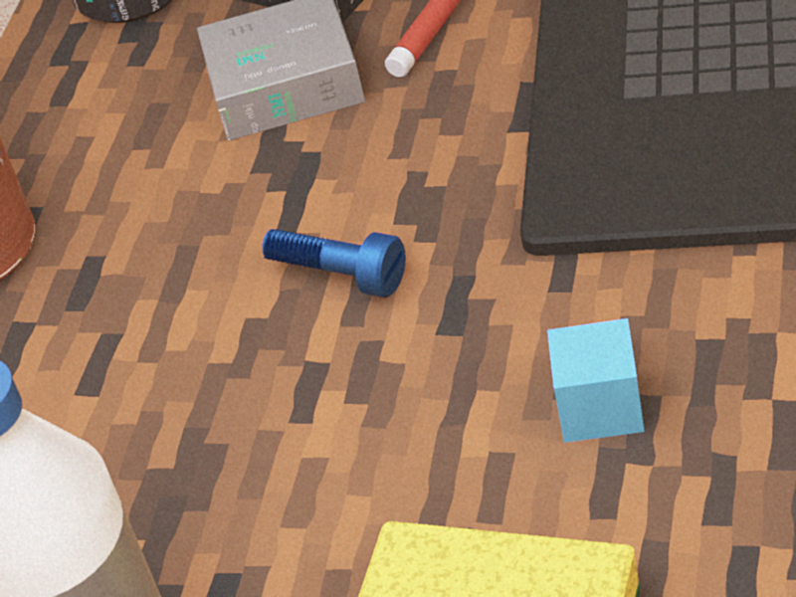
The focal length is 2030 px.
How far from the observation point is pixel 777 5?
3.503 feet

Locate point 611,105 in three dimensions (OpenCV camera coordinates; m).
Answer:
(0.109, -0.098, 1.035)

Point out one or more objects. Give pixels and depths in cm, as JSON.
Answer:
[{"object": "box", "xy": [280, 66], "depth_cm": 108.0}, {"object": "cube", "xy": [595, 380], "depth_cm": 86.9}]

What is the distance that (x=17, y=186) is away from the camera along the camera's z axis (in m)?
1.03

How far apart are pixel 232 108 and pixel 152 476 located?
23.7 centimetres

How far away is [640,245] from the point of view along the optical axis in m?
0.97

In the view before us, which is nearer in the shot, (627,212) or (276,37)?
(627,212)

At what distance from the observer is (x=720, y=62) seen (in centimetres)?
104.3

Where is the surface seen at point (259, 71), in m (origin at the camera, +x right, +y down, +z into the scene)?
(-0.074, -0.121, 1.080)

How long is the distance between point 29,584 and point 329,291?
0.30 metres

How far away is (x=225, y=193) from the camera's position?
105.9 cm

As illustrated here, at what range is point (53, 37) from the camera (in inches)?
46.81

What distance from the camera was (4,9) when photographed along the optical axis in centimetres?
253.1

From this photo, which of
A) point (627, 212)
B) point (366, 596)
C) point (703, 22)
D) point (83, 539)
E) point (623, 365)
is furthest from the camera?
point (703, 22)

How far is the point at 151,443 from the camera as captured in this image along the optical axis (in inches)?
36.98

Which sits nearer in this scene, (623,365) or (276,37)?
(623,365)

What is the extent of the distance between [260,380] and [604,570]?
0.728 feet

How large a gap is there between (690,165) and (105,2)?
0.37 meters
